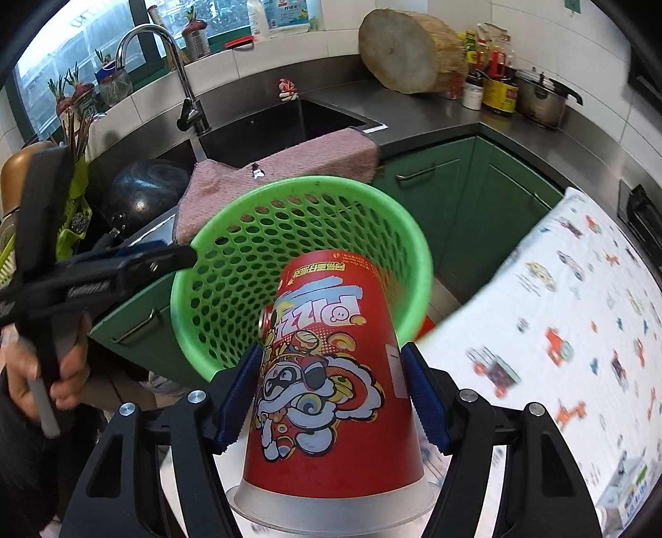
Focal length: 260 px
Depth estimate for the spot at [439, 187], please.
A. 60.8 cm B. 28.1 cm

A. 60.8 cm

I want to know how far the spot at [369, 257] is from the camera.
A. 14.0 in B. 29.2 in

A. 14.0 in

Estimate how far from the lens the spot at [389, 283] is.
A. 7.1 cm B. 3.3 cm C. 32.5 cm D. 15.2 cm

C. 32.5 cm

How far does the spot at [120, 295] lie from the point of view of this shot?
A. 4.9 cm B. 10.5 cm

B. 10.5 cm

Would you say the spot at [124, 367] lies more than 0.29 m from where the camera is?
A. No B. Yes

B. Yes

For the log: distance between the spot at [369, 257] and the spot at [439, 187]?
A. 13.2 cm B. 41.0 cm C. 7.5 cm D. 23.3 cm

B. 41.0 cm

